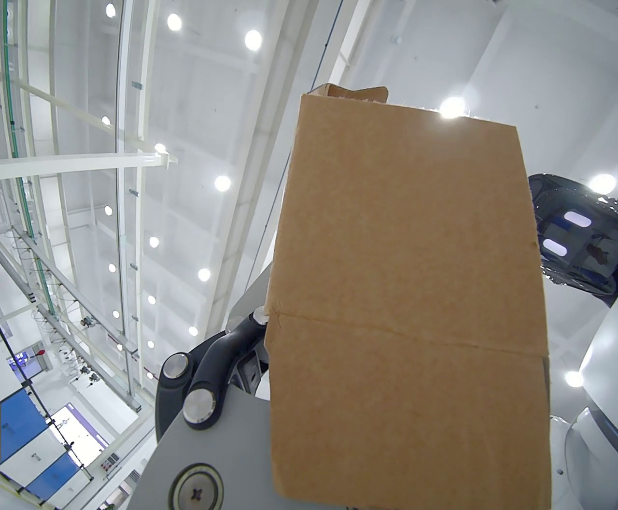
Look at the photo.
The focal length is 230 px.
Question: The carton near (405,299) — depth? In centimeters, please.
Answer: 6 centimeters

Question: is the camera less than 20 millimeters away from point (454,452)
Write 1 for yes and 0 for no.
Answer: 0

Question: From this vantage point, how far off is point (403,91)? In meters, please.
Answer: 3.17 meters

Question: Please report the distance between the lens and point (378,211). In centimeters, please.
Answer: 7 centimeters

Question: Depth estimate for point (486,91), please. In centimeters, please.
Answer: 272 centimeters

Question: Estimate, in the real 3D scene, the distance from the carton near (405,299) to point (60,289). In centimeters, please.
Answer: 830 centimeters

